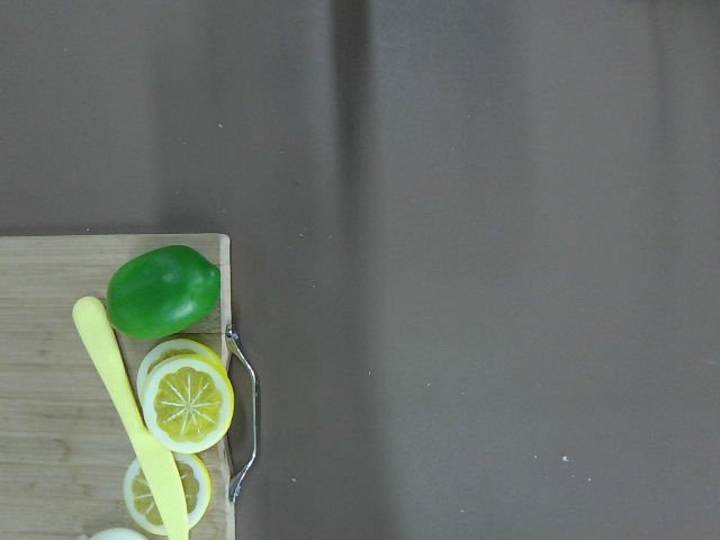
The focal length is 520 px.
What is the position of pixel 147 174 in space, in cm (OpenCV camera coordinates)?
(-14.6, -6.4, 35.6)

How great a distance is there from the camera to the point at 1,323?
351mm

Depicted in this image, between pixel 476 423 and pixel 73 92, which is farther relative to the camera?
pixel 73 92

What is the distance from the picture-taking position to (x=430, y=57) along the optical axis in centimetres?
33.7

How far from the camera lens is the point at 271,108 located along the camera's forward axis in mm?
347

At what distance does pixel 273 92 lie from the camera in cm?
34.7

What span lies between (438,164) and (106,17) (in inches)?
9.83

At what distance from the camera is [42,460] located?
0.350 meters

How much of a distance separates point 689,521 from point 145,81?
0.457 meters

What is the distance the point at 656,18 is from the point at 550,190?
12.5 cm

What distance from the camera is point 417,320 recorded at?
13.40 inches

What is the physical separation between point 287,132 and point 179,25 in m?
0.105

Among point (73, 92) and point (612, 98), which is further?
point (73, 92)

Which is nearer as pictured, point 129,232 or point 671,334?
point 671,334

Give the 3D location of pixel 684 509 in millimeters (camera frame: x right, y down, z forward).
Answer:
(204, 152, 327)

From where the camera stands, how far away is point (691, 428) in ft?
1.068

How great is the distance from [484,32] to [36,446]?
1.326 feet

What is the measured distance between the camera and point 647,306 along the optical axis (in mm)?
327

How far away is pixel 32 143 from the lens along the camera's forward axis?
364 millimetres

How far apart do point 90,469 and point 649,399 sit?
36.7 centimetres

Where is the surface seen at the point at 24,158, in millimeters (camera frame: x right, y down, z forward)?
(-237, -78, 365)
